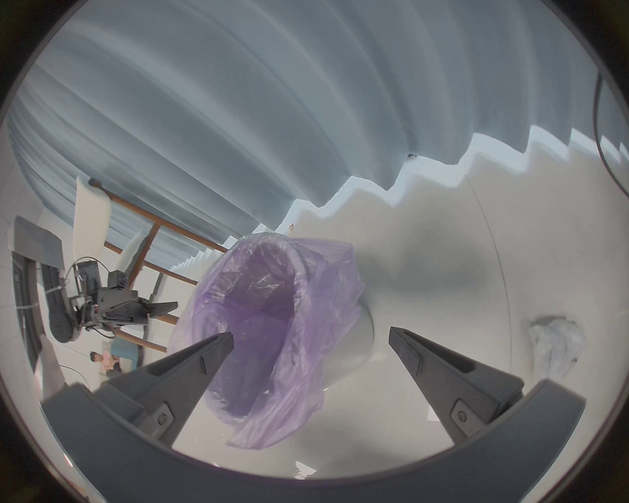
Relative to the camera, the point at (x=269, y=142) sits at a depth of 342 mm.
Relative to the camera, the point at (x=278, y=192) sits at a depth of 562 mm.
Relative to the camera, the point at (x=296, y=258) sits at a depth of 155 mm.
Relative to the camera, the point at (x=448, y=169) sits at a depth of 314 mm.
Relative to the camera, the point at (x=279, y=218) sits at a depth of 601 mm.
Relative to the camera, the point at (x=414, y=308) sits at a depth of 275 mm.
